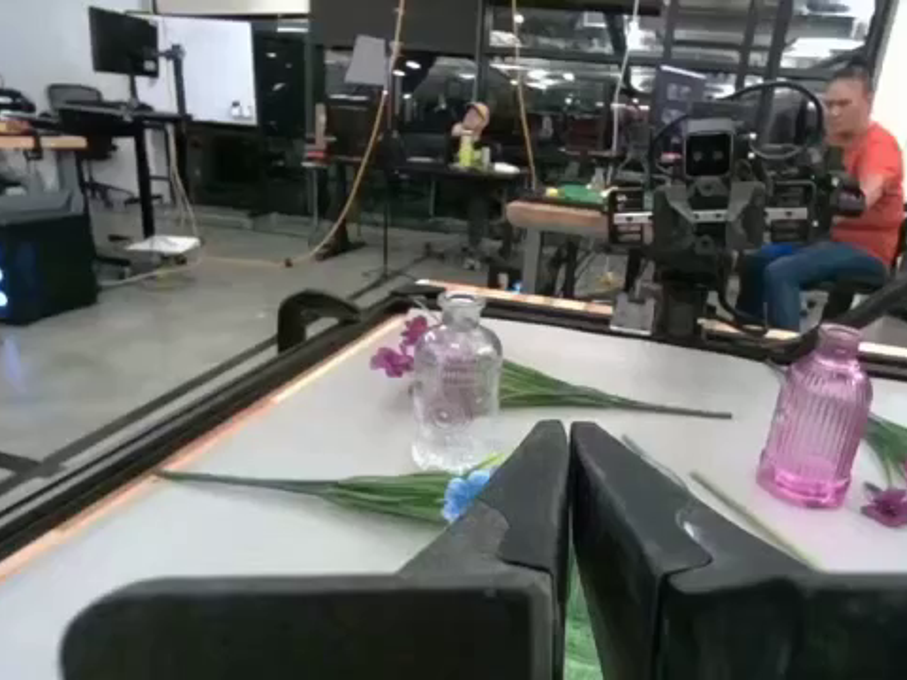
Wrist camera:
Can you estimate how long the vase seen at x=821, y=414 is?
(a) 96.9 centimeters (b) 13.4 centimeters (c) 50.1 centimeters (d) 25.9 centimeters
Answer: (b)
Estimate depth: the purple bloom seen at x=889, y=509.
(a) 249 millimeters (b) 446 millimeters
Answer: (b)
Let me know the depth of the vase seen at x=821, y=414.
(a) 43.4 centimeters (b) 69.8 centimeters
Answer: (a)
